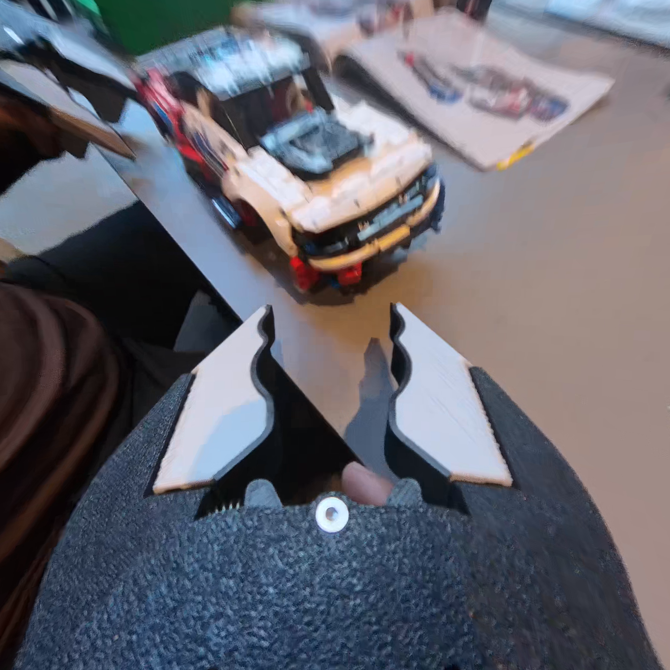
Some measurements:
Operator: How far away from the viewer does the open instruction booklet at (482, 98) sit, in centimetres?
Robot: Its depth is about 31.3 cm.
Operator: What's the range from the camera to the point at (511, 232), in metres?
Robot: Roughly 0.233 m.
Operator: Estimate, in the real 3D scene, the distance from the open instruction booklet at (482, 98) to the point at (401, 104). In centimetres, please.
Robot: roughly 8.8 cm
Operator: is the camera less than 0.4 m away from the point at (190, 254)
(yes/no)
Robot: Yes.
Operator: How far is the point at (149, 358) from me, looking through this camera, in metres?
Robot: The camera is 0.320 m from the point at (149, 358).
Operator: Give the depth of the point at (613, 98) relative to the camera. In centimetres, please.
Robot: Estimated at 30.6 cm.
